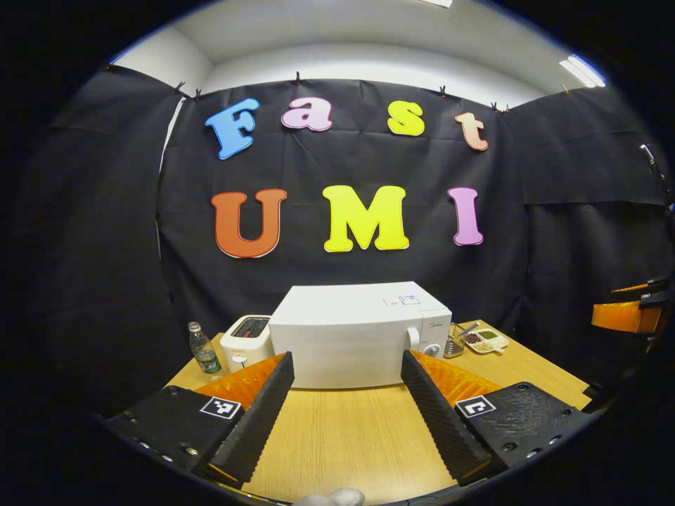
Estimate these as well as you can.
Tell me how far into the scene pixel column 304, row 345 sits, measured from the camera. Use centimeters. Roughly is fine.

42 cm

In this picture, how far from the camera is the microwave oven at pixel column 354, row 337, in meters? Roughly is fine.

0.41 m

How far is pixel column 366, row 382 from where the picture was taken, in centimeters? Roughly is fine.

45 cm

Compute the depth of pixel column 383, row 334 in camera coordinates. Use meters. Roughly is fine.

0.42 m

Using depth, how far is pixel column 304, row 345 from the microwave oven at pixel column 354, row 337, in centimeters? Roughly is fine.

10 cm

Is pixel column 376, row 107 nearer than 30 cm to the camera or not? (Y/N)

N

